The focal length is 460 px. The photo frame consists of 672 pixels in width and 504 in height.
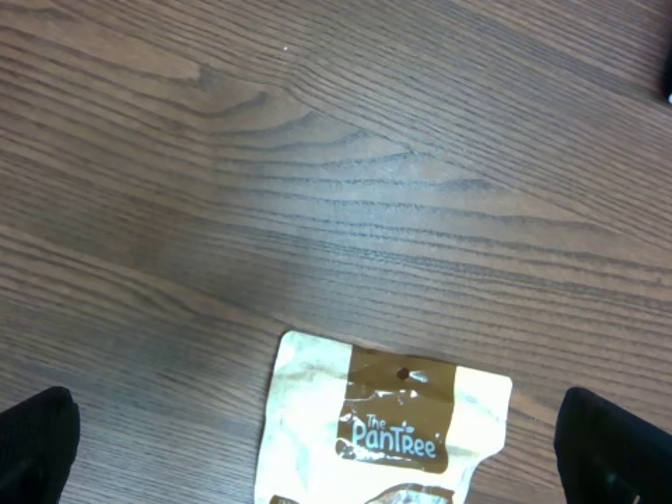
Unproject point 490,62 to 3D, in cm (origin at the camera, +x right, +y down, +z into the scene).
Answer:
(9.4, -11.5, 28.1)

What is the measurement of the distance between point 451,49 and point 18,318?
298 millimetres

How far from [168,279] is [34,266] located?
75mm

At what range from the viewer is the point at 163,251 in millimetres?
258

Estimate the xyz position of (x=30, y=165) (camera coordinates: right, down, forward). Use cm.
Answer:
(-17.0, -4.8, 24.1)

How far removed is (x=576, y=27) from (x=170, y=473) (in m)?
0.372

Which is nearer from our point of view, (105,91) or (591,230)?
(105,91)

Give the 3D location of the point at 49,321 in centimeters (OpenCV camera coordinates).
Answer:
(-16.5, 4.0, 25.0)

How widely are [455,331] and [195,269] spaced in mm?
166

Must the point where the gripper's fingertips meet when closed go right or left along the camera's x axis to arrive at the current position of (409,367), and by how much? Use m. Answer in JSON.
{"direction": "right", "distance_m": 0.052}

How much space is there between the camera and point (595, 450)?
0.080 meters

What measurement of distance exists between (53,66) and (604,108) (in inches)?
12.97

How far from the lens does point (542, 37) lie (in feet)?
0.935

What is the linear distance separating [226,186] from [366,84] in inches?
4.01

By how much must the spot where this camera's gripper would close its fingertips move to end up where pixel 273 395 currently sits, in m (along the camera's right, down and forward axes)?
(-0.032, 0.054, 0.182)

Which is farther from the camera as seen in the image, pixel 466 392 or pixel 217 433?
pixel 466 392

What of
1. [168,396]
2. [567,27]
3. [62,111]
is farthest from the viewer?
[567,27]

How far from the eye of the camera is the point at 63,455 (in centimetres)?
8.8

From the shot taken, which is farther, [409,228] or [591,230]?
[591,230]

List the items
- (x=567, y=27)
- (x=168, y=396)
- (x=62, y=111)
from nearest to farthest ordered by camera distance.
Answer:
1. (x=62, y=111)
2. (x=168, y=396)
3. (x=567, y=27)

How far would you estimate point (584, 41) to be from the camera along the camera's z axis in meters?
0.290

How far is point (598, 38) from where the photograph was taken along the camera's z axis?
0.291 metres

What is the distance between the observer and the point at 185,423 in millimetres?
270

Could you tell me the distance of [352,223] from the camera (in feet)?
0.904

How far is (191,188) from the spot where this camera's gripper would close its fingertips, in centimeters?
19.3

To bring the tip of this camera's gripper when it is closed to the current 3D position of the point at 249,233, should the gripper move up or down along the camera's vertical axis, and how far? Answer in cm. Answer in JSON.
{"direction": "up", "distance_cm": 4.5}

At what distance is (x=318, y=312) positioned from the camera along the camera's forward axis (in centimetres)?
27.7
